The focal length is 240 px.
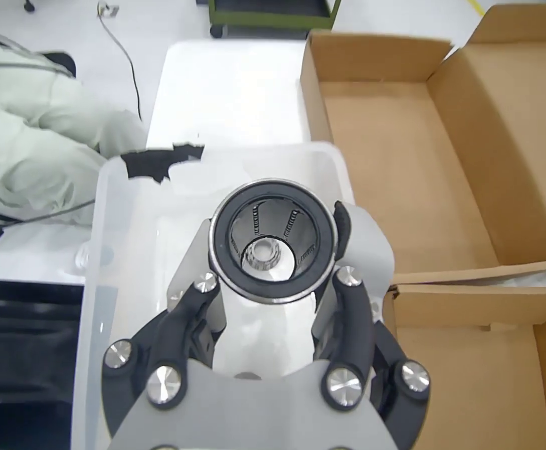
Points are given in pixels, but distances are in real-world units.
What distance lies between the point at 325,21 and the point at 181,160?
1.419 meters

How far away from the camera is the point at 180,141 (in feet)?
1.009

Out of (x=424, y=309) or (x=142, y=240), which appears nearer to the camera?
(x=424, y=309)

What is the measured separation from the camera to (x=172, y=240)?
0.850 ft

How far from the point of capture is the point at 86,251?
0.454m

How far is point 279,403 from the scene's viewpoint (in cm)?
5.6

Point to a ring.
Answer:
[324,247]

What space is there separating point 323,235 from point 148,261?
22.0 cm

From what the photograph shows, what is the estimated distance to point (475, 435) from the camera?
21.0 cm

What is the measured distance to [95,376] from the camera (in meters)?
0.139

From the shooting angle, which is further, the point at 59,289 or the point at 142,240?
the point at 59,289

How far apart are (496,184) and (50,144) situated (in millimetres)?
668

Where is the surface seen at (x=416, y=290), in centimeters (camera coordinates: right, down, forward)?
(11.2, 5.2, 18.8)

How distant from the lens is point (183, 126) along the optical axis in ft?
1.036

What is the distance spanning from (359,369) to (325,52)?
37.2cm

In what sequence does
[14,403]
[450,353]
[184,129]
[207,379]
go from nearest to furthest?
[207,379], [450,353], [184,129], [14,403]

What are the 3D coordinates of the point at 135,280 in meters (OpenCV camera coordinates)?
(-0.144, 0.058, 0.241)

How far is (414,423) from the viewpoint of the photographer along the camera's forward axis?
6.1 centimetres
